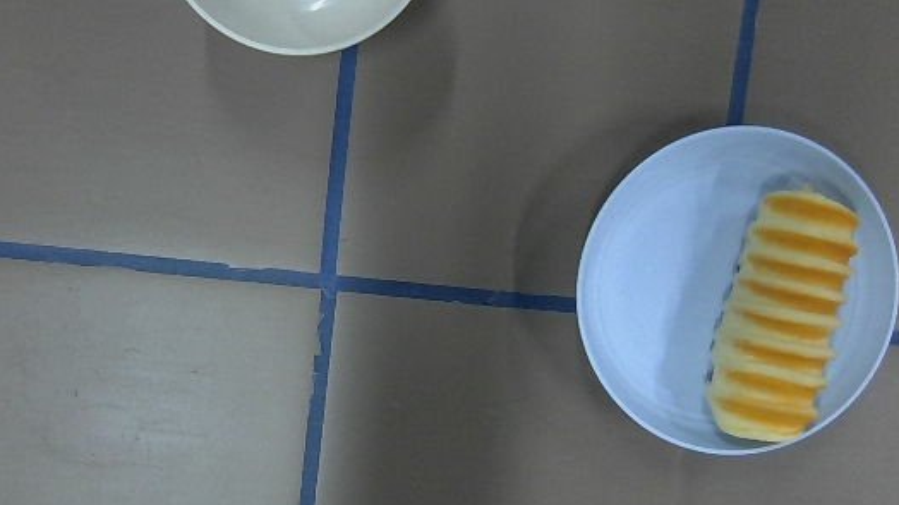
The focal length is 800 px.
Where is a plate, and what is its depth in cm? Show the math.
Position in the image: (661, 248)
Opposite edges: (737, 127), (737, 454)
Apparent size = 454 − 127 = 327 px
Physical size ≈ 19.9 cm
Distance from the camera = focal length × physical size ÷ apparent size = 800 × 19.9 ÷ 327 = 48.7 cm
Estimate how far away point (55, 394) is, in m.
0.500
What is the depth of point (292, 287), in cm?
49.9
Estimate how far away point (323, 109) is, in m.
0.490
